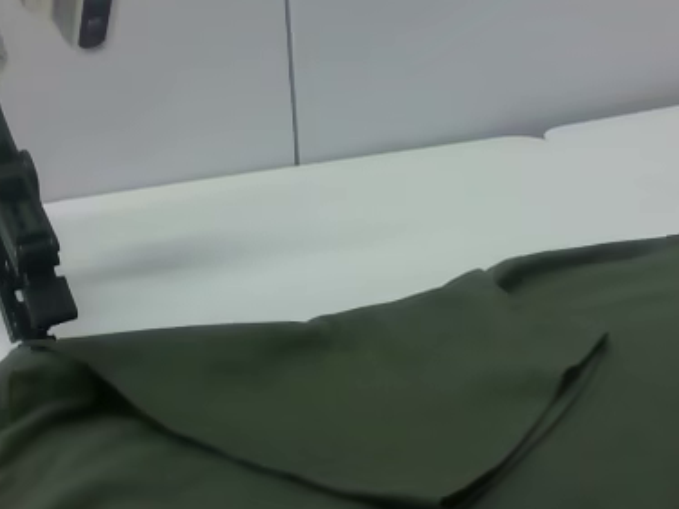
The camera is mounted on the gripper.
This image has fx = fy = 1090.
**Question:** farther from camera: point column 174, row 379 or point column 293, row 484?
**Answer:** Point column 174, row 379.

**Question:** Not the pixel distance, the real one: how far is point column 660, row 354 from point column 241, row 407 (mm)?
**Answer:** ~198 millimeters.

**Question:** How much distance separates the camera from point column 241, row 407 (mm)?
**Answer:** ~481 millimeters.

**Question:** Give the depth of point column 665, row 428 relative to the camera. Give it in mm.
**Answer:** ~450 millimeters.

